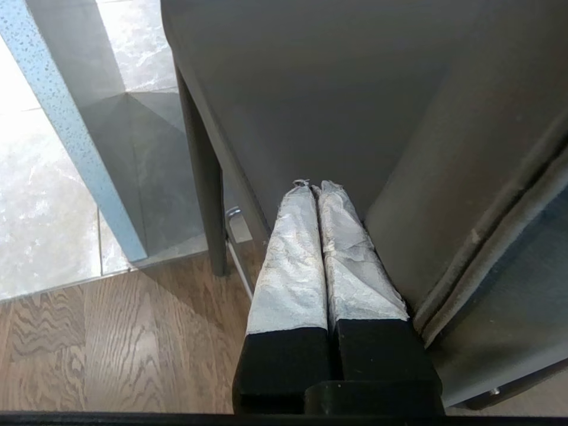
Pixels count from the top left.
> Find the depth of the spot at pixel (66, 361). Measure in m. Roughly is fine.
Depth: 0.71 m.
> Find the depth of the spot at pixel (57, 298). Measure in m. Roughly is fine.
Depth: 0.78 m.
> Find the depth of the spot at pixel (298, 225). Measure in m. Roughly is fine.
Depth: 0.11 m.
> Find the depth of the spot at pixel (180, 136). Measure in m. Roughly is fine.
Depth: 1.08 m.
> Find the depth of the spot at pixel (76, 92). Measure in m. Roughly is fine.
Depth: 0.53 m.
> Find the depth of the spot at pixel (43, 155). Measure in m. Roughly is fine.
Depth: 1.01 m.
